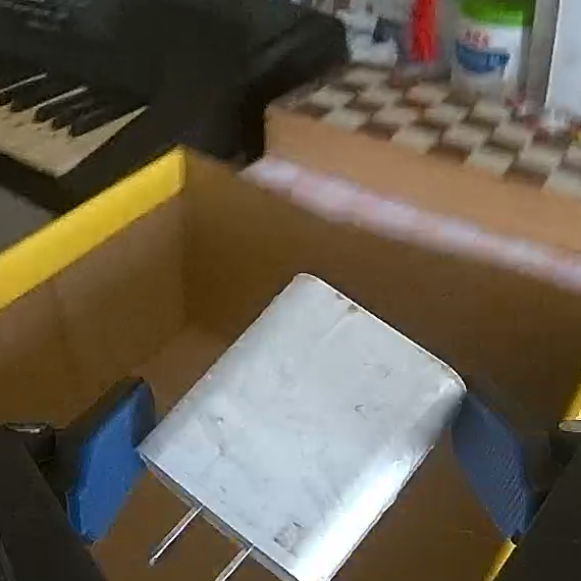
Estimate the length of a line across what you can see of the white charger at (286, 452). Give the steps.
Physical span ≈ 3.8 cm
Opposite edges: (198, 381), (374, 524)
Span in pixels = √((374 − 198)² + (524 − 381)²) = 227 px
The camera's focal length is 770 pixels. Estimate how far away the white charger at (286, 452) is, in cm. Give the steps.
Depth = focal length × physical span / span in pixels = 770 × 3.8 / 227 = 12.9 cm
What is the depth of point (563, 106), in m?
0.628
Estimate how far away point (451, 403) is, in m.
0.127
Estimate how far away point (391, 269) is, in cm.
34.4
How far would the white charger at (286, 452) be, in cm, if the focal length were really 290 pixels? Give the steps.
Depth = focal length × physical span / span in pixels = 290 × 3.8 / 227 = 4.9 cm
